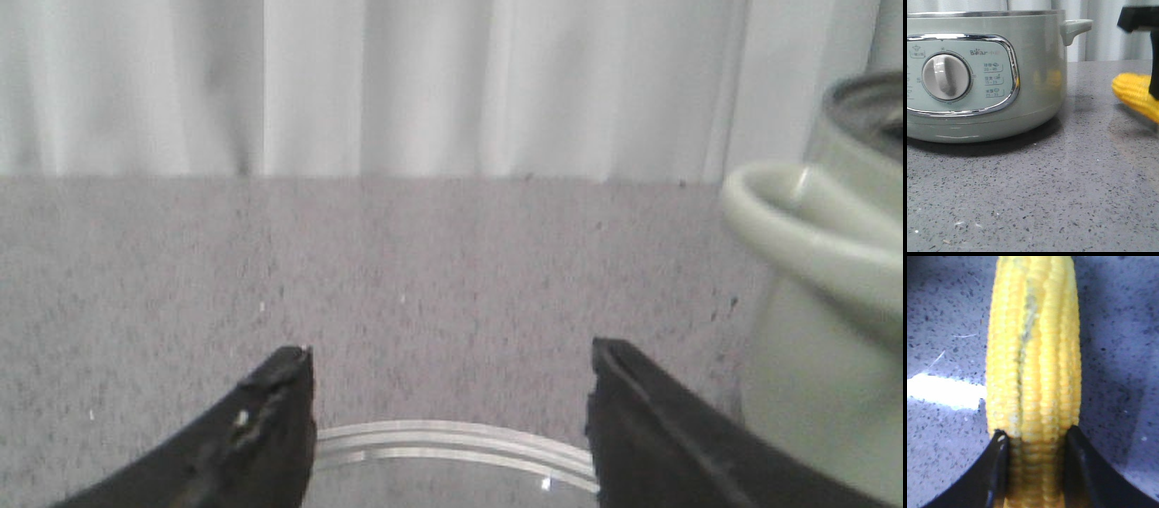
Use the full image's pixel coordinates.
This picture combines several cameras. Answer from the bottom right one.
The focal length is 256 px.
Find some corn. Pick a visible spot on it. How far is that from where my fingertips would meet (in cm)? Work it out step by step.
Where the fingertips would meet: pixel (1032, 446), depth ~ 11.7 cm
Corn: pixel (1034, 350), depth ~ 10.6 cm
Forward = object depth - fingertip depth = 10.6 - 11.7 = -1.1 cm
Right of the fingertips ~ 0.1 cm
Down from the fingertips ~ -4.2 cm
Total distance = sqrt(forward**2 + right**2 + down**2) = sqrt((-1.1)**2 + 0.1**2 + (-4.2)**2) = 4.3 cm
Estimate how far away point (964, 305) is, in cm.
16.2
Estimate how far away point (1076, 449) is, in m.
0.091
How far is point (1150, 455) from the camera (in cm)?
16.5
